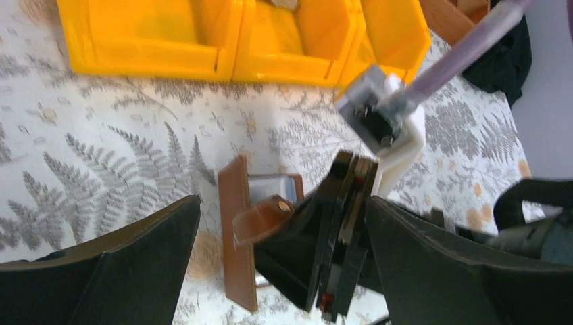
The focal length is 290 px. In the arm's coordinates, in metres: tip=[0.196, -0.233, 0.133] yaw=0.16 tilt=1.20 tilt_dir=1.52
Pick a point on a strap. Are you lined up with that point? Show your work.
Strap: at (546, 192)
Spot straight below the gripper: (217, 220)
Error right in the picture ≈ 0.081 m
Error up in the picture ≈ 0.000 m
Picture right, in the arm's axes = (cos(yaw), sin(yaw)) = (cos(0.16), sin(0.16)) = (0.987, 0.159)
Picture up, in the arm's axes = (-sin(yaw), cos(yaw)) = (-0.159, 0.987)
Move = error right × picture right + error up × picture up = 0.081 × (0.987, 0.159) + 0.000 × (-0.159, 0.987) = (0.080, 0.013) m
Goal = tip + move = (0.196, -0.233) + (0.080, 0.013) = (0.276, -0.220) m
Length of the move = √(0.080² + 0.013²) = 0.081 m
Lined up (within 0.02 m)? 0.081 ≥ 0.02, so no
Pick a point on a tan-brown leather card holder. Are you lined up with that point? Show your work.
Tan-brown leather card holder: at (251, 223)
Spot straight below the gripper: (217, 220)
Error right in the picture ≈ 0.003 m
Error up in the picture ≈ -0.008 m
Picture right, in the arm's axes = (cos(yaw), sin(yaw)) = (cos(0.16), sin(0.16)) = (0.987, 0.159)
Picture up, in the arm's axes = (-sin(yaw), cos(yaw)) = (-0.159, 0.987)
Move = error right × picture right + error up × picture up = 0.003 × (0.987, 0.159) + (-0.008) × (-0.159, 0.987) = (0.004, -0.007) m
Goal = tip + move = (0.196, -0.233) + (0.004, -0.007) = (0.200, -0.240) m
Length of the move = √(0.004² + (-0.007)²) = 0.008 m
Lined up (within 0.02 m)? 0.008 < 0.02, so yes
